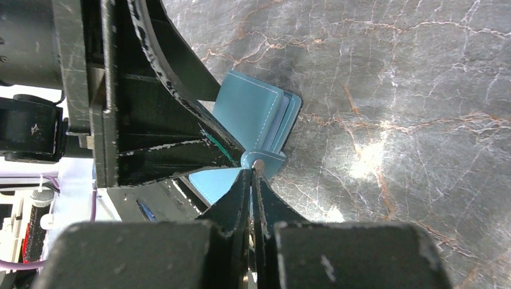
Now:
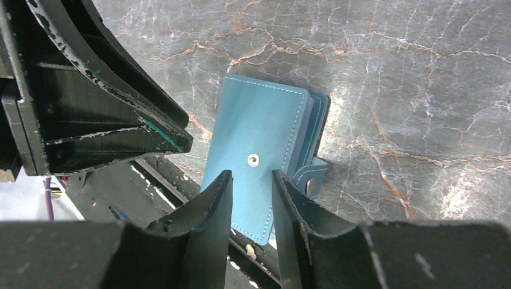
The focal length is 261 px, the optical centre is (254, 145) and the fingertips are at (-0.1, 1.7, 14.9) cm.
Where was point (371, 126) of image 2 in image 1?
[345, 102]
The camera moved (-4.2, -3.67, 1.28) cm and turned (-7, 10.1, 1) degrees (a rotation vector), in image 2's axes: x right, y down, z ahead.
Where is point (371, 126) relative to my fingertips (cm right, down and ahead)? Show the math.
Match in image 1: (345, 102)
Lens distortion: small
Corrected for the turn = (345, 102) rotated by (7, -10.1, -1) degrees = (297, 70)
Disparity in x = 297 − 371 = -74 px
Pixels from centre = 297 − 254 = 43 px
Depth = (focal length × move right − pixels from centre × move ahead) / disparity = (261 × (-4.2) − 43 × 1.28) / (-74) = (-1096.2 − 55.04) / (-74) = -1151.24 / (-74) = 15.6 cm
Right of the camera = (x − centre x) × depth / focal length = (371 − 254) × 15.6 / 261 = 7.0 cm
Down from the camera = (y − centre y) × depth / focal length = (126 − 145) × 15.6 / 261 = -1.1 cm
From the fingertips = (right, down, depth) − fingertips = (7.0, -1.1, 15.6) − (-0.1, 1.7, 14.9) = (7.1, -2.8, 0.7) cm
Between the fingers? no
